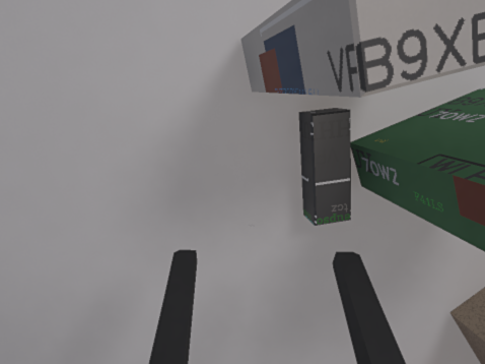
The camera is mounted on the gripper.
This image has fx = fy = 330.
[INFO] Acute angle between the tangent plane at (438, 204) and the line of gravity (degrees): 0
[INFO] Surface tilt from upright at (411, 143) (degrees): 0
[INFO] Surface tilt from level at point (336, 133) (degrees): 0
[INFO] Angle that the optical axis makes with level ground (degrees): 71
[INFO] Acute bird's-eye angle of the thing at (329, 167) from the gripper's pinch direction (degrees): 84
